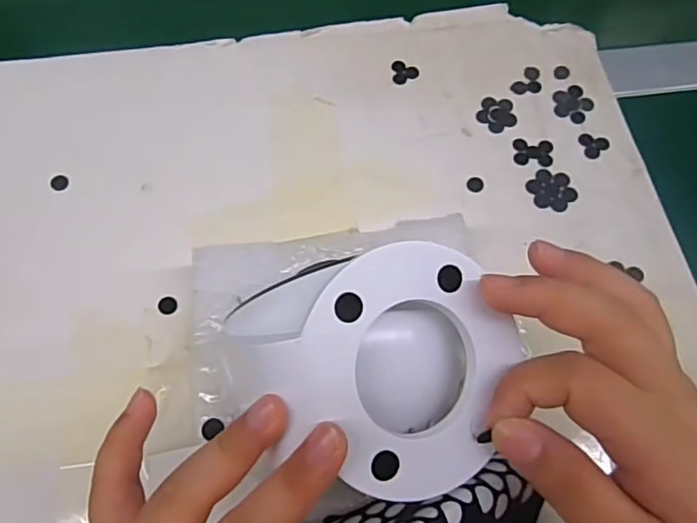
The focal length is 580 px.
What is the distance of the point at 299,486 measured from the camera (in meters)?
0.18

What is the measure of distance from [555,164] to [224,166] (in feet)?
0.69

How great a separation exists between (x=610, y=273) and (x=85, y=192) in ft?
0.97

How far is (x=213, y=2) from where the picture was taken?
3.925 feet

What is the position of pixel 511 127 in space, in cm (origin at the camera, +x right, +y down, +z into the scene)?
(10.7, -8.8, 38.3)

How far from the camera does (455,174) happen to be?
0.37 meters

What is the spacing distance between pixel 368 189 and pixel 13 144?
22.5 centimetres

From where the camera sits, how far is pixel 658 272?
1.142 ft

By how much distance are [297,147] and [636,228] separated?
215 mm

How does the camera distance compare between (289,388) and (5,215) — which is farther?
(5,215)

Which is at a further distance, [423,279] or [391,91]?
[391,91]

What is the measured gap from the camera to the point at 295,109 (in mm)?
377

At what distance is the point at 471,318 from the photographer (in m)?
0.21

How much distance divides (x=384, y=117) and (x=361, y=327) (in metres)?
0.22

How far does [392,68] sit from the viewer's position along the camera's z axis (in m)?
0.39

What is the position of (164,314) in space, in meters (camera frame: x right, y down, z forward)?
(-0.103, 0.030, 0.320)

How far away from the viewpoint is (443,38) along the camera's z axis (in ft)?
1.32

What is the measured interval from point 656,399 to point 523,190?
0.646 ft

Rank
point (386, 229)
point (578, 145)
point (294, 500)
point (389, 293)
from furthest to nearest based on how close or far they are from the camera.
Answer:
point (578, 145)
point (386, 229)
point (389, 293)
point (294, 500)

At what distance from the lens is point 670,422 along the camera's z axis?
18.6cm

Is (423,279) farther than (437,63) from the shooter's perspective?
No

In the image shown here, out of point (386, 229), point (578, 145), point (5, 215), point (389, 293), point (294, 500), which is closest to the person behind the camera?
point (294, 500)

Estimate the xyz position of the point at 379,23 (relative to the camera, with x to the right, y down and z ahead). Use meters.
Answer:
(0.021, -0.166, 0.401)
